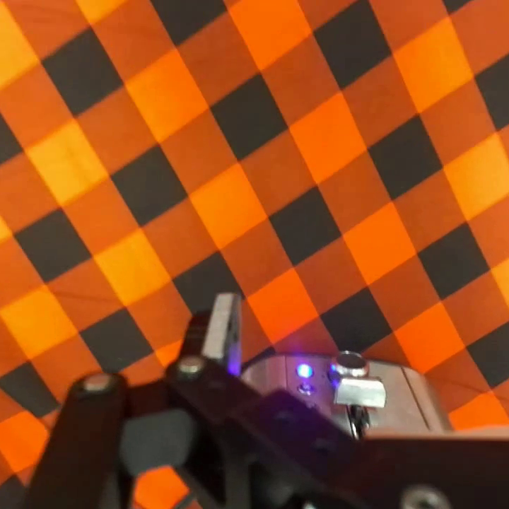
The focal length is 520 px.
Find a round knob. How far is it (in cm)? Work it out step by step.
Position in the image: (349, 365)
Edges: (332, 364), (367, 364)
Apparent span = 367 − 332 = 35 px
Actual span ≈ 2.3 cm
Depth = focal length × actual span ÷ apparent span = 520 × 2.3 ÷ 35 = 34.2 cm
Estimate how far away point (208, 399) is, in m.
0.106
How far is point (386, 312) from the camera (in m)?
0.376
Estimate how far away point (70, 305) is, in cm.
37.6
